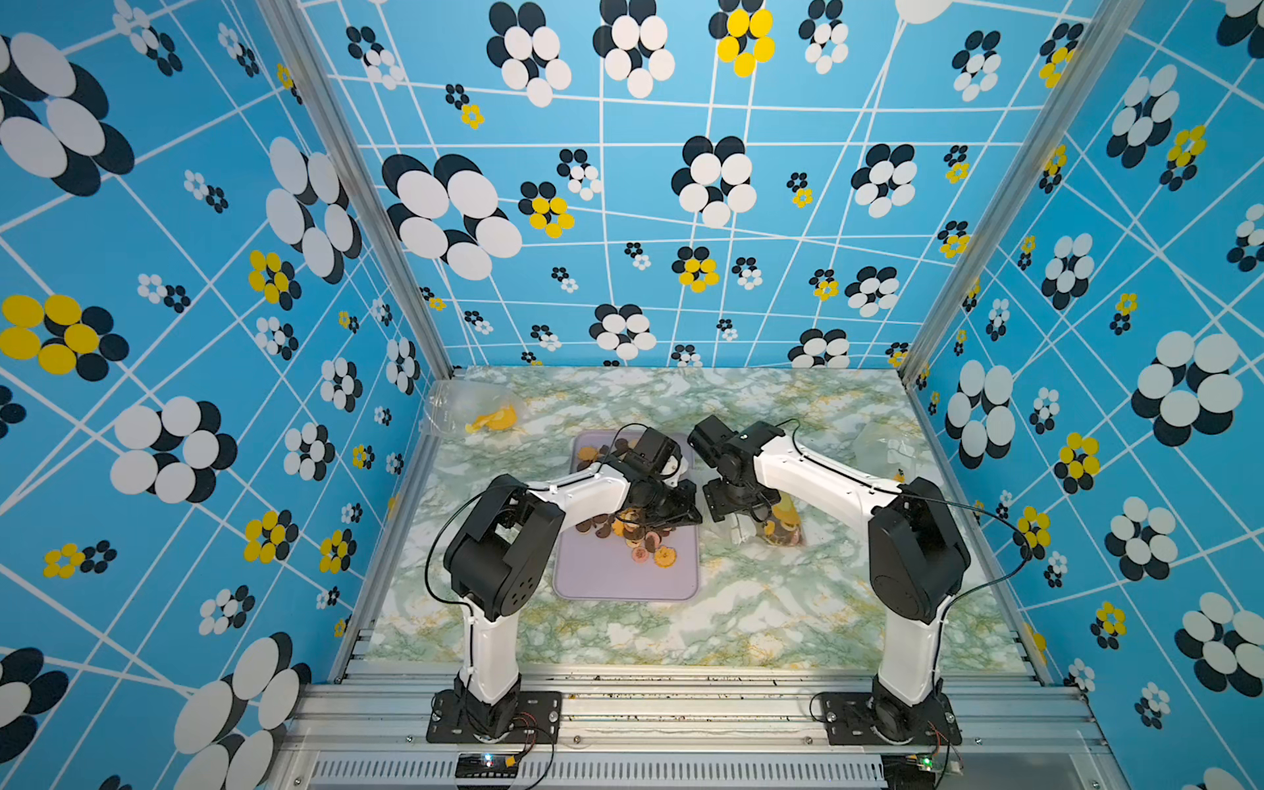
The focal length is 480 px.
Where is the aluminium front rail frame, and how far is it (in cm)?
(638, 727), 74.9 cm
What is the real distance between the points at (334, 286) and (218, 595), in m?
0.515
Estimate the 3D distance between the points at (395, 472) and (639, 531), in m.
0.555
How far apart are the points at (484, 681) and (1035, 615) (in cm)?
94.6
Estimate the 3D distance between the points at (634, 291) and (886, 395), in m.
0.661
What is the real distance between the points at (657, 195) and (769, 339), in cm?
44.9
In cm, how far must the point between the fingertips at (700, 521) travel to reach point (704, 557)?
7.1
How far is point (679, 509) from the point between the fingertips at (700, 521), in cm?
10.5
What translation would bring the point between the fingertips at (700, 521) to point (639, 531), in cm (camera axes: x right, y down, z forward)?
-11.5, 2.4, 1.8
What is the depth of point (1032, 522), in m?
0.872
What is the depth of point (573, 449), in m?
1.071
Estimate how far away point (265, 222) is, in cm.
69.6
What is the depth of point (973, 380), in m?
1.030
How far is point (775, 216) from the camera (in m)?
0.960
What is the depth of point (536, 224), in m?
0.964
